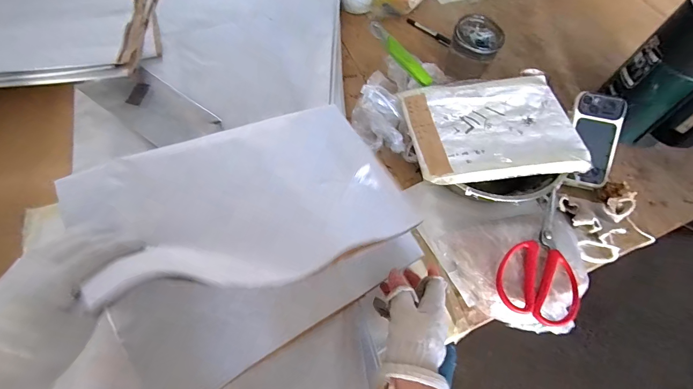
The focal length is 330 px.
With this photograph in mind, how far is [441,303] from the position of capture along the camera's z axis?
0.386 meters

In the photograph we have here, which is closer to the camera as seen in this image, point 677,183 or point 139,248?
point 139,248

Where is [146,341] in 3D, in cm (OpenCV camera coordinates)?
(-20.9, 15.3, 35.0)

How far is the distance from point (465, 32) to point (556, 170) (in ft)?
0.878

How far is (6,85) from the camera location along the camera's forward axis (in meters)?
0.511

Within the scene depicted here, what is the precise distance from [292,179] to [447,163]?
8.42 inches

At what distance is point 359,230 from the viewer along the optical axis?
394 mm

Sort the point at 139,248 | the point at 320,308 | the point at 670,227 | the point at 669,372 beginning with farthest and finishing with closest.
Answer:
1. the point at 669,372
2. the point at 670,227
3. the point at 320,308
4. the point at 139,248

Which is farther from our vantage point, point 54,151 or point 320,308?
point 54,151

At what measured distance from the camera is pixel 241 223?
0.371 meters

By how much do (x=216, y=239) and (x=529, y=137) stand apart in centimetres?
44.3

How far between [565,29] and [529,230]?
53.7cm

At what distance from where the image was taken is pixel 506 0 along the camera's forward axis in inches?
30.12

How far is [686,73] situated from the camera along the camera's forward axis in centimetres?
48.5

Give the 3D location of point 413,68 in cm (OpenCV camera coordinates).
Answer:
(10.5, -19.8, 52.4)

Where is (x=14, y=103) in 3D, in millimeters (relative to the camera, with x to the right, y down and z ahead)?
(-518, -143, 523)

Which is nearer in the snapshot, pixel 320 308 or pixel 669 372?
pixel 320 308

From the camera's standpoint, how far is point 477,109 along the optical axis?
1.671 ft

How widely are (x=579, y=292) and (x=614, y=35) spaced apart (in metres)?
0.594

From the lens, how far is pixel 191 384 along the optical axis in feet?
1.170

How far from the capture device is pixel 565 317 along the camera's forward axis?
1.298ft

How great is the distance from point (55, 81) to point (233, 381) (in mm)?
537

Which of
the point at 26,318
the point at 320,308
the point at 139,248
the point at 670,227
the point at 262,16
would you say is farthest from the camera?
the point at 262,16
